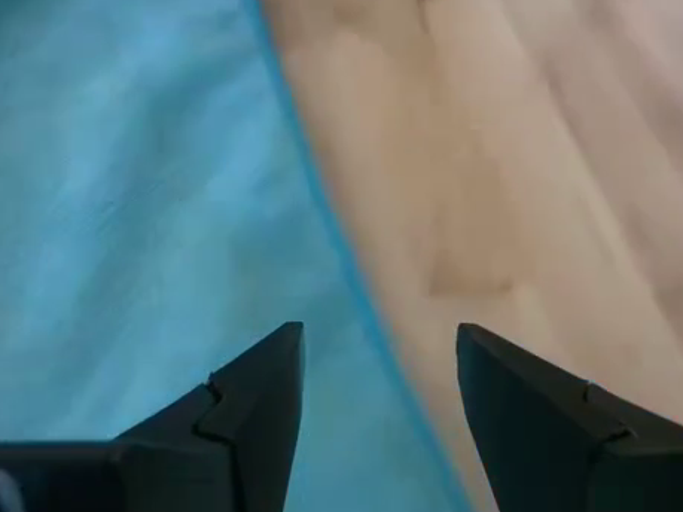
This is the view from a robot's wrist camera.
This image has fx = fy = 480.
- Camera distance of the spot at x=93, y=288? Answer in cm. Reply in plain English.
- Looks like 14.8cm.
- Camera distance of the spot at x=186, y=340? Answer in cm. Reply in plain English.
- Looks like 14.6cm.
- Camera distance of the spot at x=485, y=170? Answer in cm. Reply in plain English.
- Looks like 19.3cm.
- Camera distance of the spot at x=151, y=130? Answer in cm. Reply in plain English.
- Looks like 17.6cm.
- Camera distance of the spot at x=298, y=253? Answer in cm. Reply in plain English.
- Looks like 16.4cm.
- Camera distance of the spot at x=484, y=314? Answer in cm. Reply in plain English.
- Looks like 16.5cm.
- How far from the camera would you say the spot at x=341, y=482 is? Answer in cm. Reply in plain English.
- The spot at x=341, y=482 sits about 13.6cm away.
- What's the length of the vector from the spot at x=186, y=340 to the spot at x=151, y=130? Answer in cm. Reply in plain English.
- Best guess: 8.1cm.
